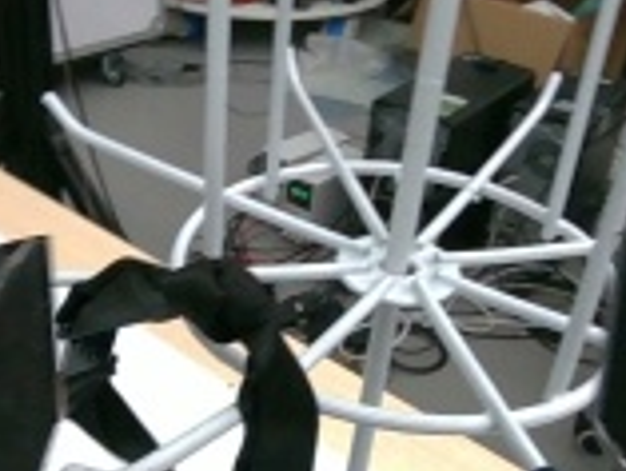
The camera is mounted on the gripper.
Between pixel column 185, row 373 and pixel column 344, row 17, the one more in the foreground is pixel column 185, row 373.
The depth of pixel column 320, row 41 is 2.84 metres.
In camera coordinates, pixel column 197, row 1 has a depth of 2.86 metres.
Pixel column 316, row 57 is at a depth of 2.77 metres.
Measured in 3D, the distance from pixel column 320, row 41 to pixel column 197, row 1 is 0.43 metres.
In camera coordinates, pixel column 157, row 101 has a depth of 2.53 metres.
